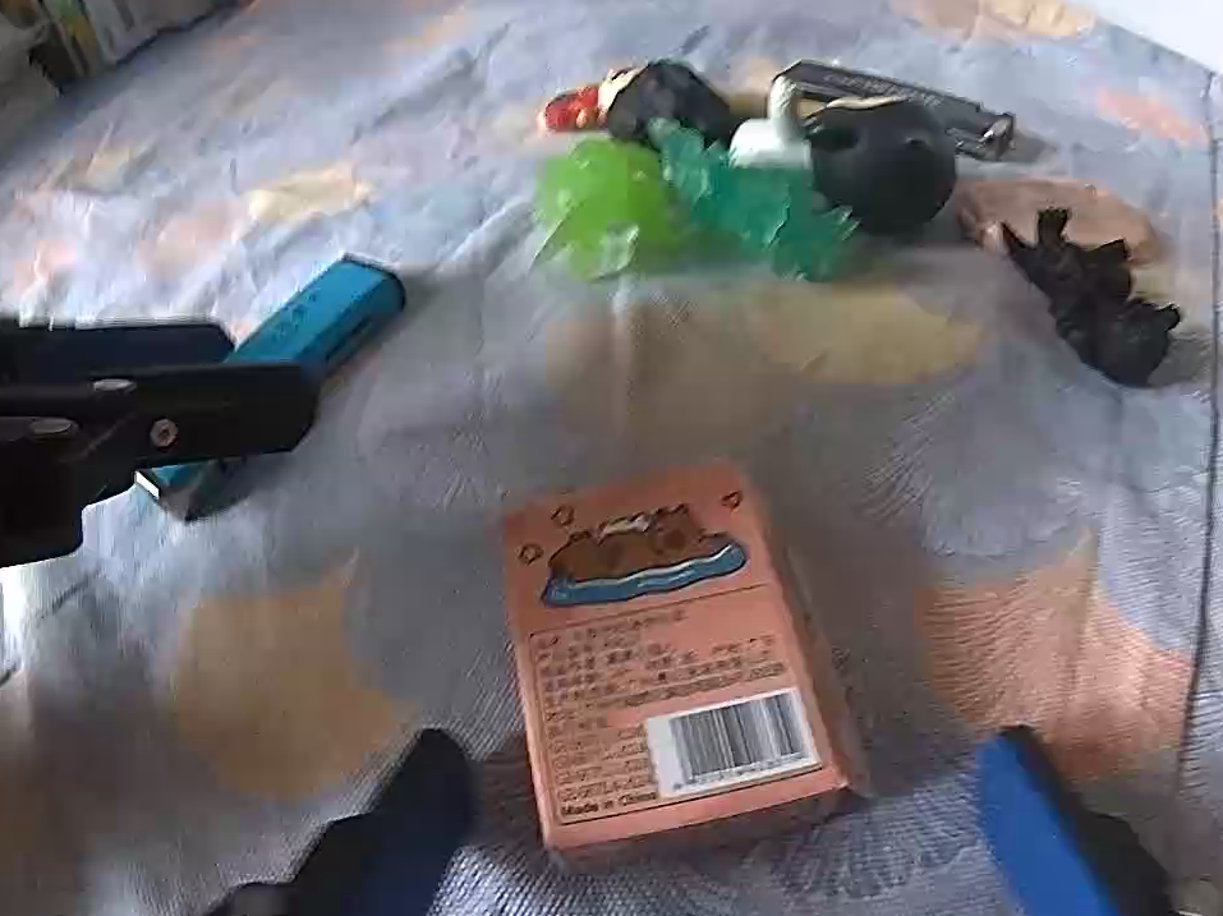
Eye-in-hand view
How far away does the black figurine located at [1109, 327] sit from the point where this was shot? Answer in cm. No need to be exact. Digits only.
16
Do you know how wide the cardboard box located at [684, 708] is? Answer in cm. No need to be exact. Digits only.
4
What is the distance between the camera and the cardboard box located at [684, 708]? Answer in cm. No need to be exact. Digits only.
10
